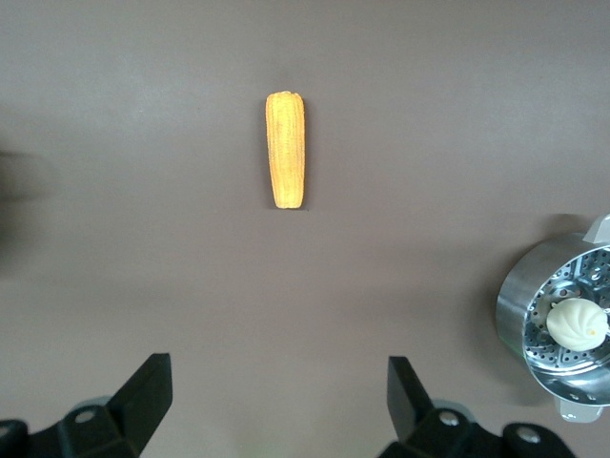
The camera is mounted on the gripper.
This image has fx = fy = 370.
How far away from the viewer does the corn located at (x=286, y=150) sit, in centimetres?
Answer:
roughly 48.6 cm
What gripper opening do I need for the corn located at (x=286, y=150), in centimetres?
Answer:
roughly 4.9 cm
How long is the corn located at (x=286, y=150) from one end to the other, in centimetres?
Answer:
roughly 15.4 cm
